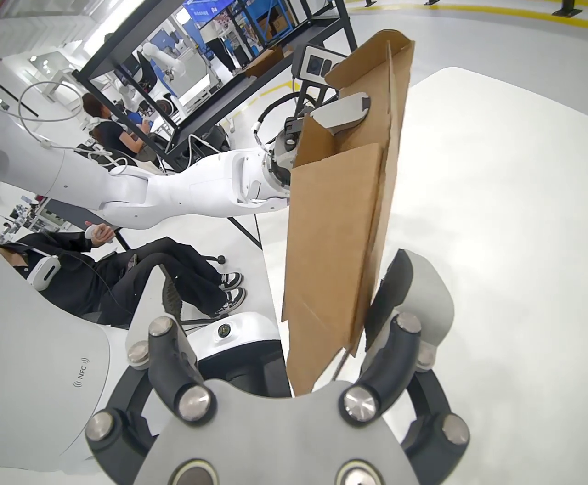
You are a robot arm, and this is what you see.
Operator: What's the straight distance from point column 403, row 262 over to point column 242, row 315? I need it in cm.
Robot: Around 66.0cm
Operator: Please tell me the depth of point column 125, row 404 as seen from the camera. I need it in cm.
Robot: Around 6.7cm
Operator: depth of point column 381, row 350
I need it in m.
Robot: Around 0.072m
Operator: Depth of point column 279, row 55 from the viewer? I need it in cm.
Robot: Around 74.1cm
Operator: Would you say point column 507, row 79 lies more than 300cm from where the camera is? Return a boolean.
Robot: False
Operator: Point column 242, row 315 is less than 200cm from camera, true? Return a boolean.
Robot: True
